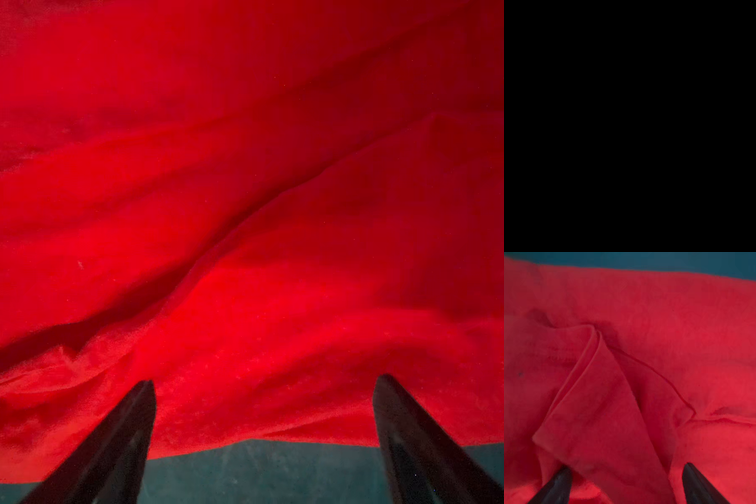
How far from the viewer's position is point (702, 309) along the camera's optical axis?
0.342 feet

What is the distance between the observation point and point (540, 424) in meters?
0.083

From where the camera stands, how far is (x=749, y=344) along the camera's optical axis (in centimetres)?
10.5

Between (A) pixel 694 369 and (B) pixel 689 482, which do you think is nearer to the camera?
(B) pixel 689 482

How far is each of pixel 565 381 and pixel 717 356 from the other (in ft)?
0.351

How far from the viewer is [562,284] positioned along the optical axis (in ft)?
0.323

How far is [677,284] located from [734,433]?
0.115 metres

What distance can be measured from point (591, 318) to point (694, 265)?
8.6cm

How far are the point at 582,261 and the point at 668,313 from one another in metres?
0.073

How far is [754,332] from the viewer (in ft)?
0.344

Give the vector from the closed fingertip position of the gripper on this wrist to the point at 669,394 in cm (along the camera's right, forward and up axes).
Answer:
(3.2, 1.0, 4.2)

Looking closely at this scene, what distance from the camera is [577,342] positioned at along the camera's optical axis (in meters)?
0.092

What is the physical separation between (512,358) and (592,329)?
0.163ft

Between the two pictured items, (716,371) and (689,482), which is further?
(716,371)

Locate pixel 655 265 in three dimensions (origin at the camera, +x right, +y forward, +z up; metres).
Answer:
(0.019, 0.108, 0.078)

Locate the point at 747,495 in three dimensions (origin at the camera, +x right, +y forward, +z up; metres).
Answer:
(0.095, 0.114, -0.090)

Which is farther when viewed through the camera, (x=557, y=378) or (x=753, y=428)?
(x=753, y=428)

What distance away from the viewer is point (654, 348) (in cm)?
10.4

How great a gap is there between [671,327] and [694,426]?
0.074 m

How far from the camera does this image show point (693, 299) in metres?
0.104

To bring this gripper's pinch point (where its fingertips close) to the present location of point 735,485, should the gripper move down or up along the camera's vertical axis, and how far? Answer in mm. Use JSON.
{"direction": "down", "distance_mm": 28}

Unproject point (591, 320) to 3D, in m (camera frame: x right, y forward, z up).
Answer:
(-0.028, 0.099, 0.038)

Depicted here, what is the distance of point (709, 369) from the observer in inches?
4.17

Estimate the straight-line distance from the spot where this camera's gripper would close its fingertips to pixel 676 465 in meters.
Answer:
0.047

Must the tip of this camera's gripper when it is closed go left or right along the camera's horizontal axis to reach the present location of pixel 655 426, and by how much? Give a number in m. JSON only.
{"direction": "right", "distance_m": 0.022}
